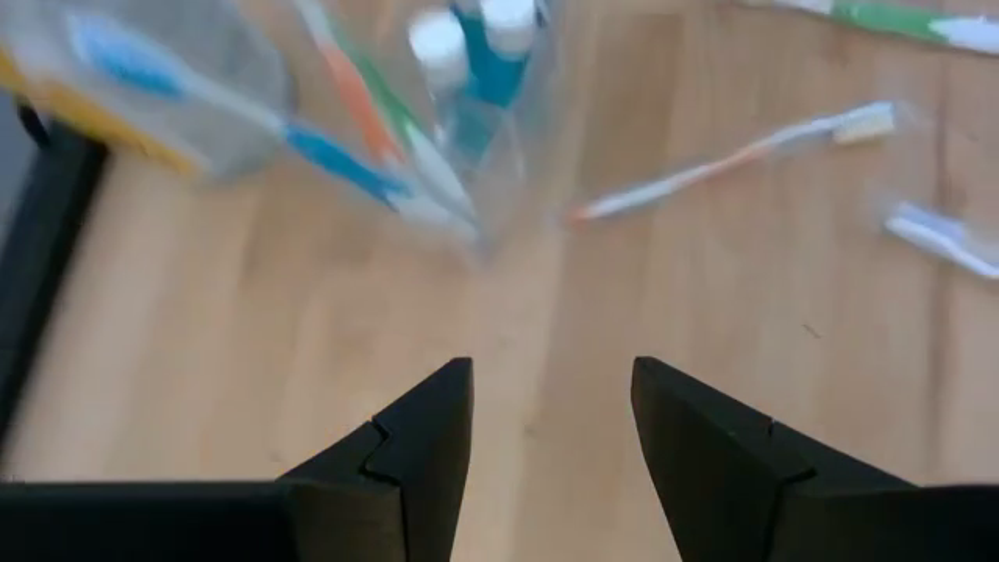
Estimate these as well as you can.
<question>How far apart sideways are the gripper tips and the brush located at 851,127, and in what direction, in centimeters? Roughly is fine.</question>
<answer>17 cm right</answer>
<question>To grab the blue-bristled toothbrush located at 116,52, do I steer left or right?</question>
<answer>left</answer>
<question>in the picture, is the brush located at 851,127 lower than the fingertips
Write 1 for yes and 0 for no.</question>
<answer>0</answer>
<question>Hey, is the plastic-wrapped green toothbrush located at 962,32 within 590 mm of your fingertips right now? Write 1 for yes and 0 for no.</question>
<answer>1</answer>
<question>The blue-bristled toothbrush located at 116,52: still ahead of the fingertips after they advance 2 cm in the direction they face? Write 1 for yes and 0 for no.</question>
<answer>1</answer>
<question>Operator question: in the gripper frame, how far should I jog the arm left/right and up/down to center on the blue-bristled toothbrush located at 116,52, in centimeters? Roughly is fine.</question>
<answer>12 cm left / 7 cm up</answer>
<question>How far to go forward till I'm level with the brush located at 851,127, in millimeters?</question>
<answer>182 mm</answer>
